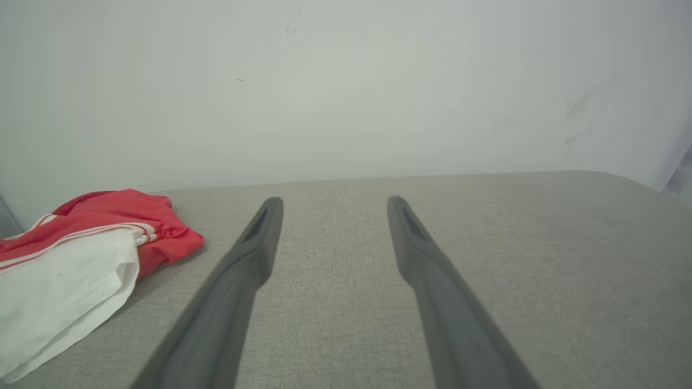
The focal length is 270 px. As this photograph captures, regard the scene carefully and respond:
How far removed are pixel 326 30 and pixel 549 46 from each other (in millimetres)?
514

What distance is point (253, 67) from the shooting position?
0.53 meters

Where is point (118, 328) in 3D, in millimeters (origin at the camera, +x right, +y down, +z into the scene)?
(-194, 123, 216)

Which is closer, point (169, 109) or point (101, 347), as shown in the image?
point (101, 347)

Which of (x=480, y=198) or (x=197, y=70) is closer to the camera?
(x=480, y=198)

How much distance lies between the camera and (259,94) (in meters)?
0.55

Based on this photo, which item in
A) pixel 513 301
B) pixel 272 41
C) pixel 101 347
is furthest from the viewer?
pixel 272 41

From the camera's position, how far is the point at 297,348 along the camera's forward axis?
0.21 meters

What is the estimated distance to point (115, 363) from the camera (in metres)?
0.19

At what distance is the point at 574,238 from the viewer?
0.33 metres

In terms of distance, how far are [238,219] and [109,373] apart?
7.90 inches

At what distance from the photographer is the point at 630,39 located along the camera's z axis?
0.60 metres

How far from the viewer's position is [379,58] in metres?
0.55

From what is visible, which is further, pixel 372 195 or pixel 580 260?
pixel 372 195

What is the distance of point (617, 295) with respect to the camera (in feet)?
0.82

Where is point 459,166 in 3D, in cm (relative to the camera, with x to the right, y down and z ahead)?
(30.2, -5.2, 69.2)

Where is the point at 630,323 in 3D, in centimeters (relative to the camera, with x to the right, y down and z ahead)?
(26.3, 12.7, 22.3)

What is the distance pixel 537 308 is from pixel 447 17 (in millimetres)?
550

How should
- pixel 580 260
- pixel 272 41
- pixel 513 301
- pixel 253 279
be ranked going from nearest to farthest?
pixel 253 279, pixel 513 301, pixel 580 260, pixel 272 41

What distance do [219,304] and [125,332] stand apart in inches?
9.28

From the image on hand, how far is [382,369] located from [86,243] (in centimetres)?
29.0

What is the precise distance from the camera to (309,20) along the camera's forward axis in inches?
19.82

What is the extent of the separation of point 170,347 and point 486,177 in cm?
54.6
